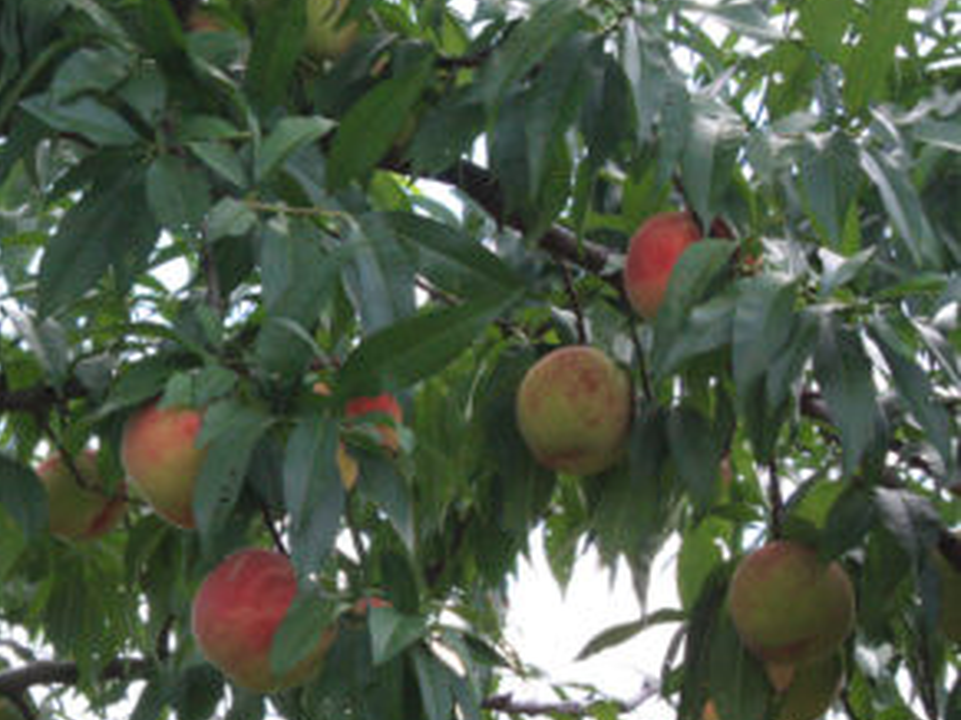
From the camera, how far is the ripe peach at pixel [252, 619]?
1.41 m
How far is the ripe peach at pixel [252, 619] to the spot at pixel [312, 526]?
0.23 m
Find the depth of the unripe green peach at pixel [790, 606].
1.47 m
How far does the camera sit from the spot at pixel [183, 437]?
1.36 m
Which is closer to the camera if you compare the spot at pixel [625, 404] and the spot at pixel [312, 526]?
the spot at pixel [312, 526]
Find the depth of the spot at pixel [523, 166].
1.41 m
